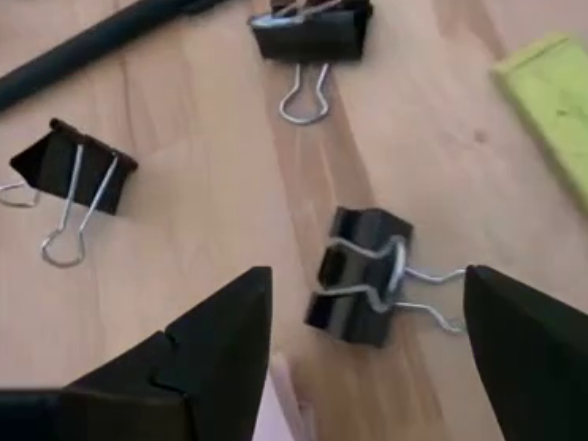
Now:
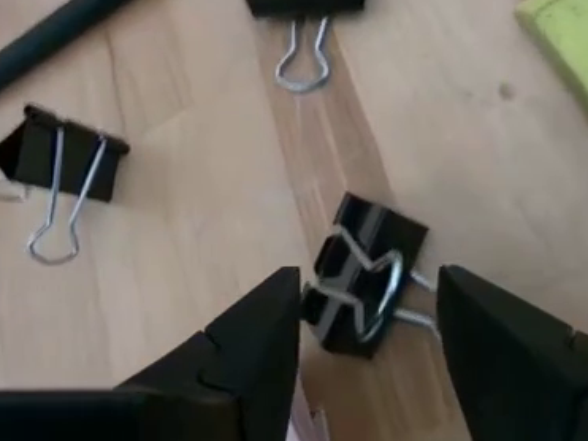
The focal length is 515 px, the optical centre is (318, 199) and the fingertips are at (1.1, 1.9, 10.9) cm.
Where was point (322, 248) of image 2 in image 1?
[323, 258]
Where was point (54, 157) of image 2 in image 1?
[72, 169]
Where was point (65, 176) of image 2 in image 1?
[80, 187]
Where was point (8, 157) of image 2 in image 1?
[28, 166]
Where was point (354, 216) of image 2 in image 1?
[349, 226]
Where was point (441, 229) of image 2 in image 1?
[422, 248]
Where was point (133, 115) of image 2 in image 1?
[143, 135]
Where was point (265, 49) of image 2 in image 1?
[271, 86]
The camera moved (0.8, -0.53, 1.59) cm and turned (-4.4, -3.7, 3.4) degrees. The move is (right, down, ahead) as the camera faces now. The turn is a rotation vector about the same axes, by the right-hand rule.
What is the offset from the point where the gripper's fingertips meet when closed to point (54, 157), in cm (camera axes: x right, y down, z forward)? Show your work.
Match in image 1: (72, 169)
Lens distortion: small
With the camera's turn undone = (72, 169) rotated by (4.4, 3.7, -3.4) degrees = (108, 144)
Parallax in x = 108 - 54 = 54 px
Pixels from centre = 108 - 318 = -210 px
Depth = (focal length * move right - pixels from centre * move ahead) / parallax = (515 * 0.8 - (-210) * 1.59) / 54 = (412 - (-333.9)) / 54 = 745.9 / 54 = 13.8 cm
Right of the camera = (x - centre x) * depth / focal length = (54 - 318) * 13.8 / 515 = -7.1 cm
Down from the camera = (y - centre y) * depth / focal length = (157 - 199) * 13.8 / 515 = -1.1 cm
From the fingertips = (right, down, depth) - fingertips = (-7.1, -1.1, 13.8) - (1.1, 1.9, 10.9) = (-8.2, -3.0, 2.9) cm
If I closed now, would that point be between the fingertips? no
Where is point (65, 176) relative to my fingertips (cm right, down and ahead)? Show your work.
Match in image 1: (80, 187)
Lens distortion: small
With the camera's turn undone = (80, 187) rotated by (4.4, 3.7, -3.4) degrees = (117, 161)
Parallax in x = 117 - 65 = 52 px
Pixels from centre = 117 - 318 = -201 px
Depth = (focal length * move right - pixels from centre * move ahead) / parallax = (515 * 0.8 - (-201) * 1.59) / 52 = (412 - (-319.59)) / 52 = 731.59 / 52 = 14.1 cm
Right of the camera = (x - centre x) * depth / focal length = (65 - 318) * 14.1 / 515 = -6.9 cm
Down from the camera = (y - centre y) * depth / focal length = (176 - 199) * 14.1 / 515 = -0.6 cm
From the fingertips = (right, down, depth) - fingertips = (-6.9, -0.6, 14.1) - (1.1, 1.9, 10.9) = (-8.0, -2.5, 3.2) cm
If I closed now, would that point be between the fingertips? no
